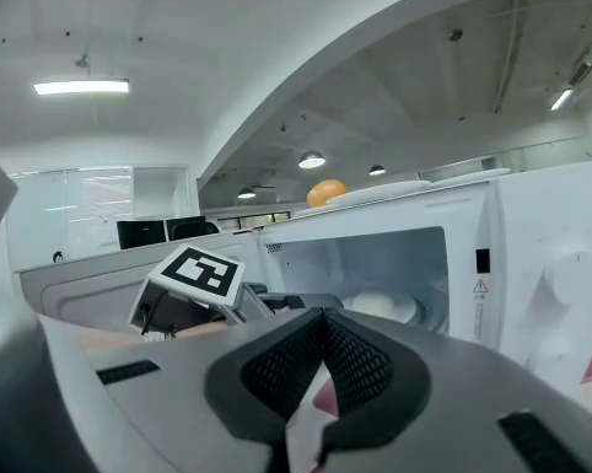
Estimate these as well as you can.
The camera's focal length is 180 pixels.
Prompt: From the viewpoint of this shot, is pixel 489,144 under 6 m away? Yes or no?
Response: Yes.

Prompt: Guess how far pixel 324,320 is from the lens. Answer in m. No need to be exact. Digits only.
Response: 0.1

Prompt: How much is the distance from pixel 268,213 to pixel 324,320, in m? No need to be exact. Digits only.
Response: 6.0

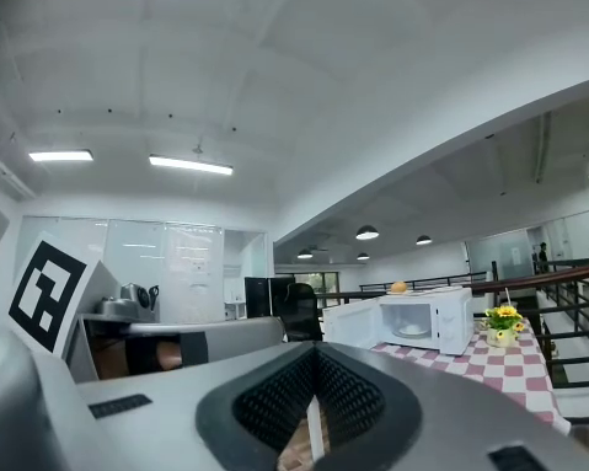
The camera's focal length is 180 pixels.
Prompt: From the viewpoint of this shot, is pixel 156,237 under 1 m away? Yes or no?
Response: No.

Prompt: Guess how far pixel 148,244 is from the lens. Answer in m. No need to be exact. Digits only.
Response: 3.0

Prompt: How much is the distance from pixel 156,237 to pixel 433,142, in m? No need to be exact. Digits only.
Response: 4.2

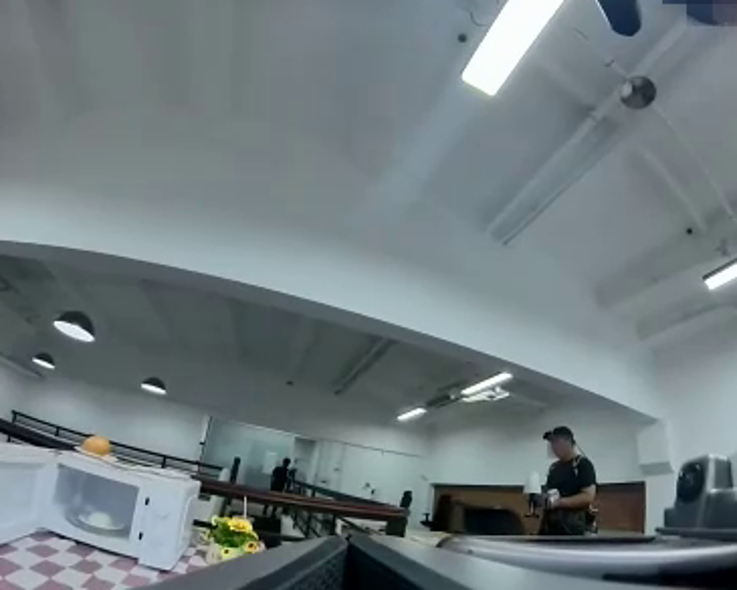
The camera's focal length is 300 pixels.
Prompt: From the viewpoint of this shot, is pixel 360,287 under 5 m away? Yes or no?
Response: Yes.

Prompt: Guess how far pixel 602,304 is from the lens. Answer in m. No need to be exact. Digits only.
Response: 3.2

Prompt: How much is the distance from pixel 156,132 to pixel 360,287, in m? No need to be exact. Digits only.
Response: 2.3

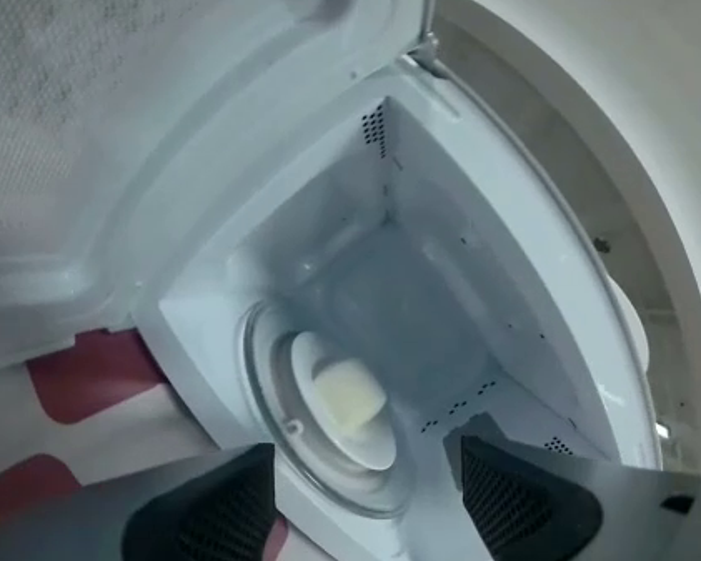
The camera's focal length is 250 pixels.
Prompt: From the viewpoint of this shot, is pixel 307,426 under 0.3 m away? Yes or no?
Response: Yes.

Prompt: Guess how far pixel 457,478 is from the lens. Answer in m. No need to be exact. Digits only.
Response: 0.2

Prompt: How much is the distance from pixel 293,367 to pixel 322,498, in m? No need to be exact. Digits only.
Response: 0.1

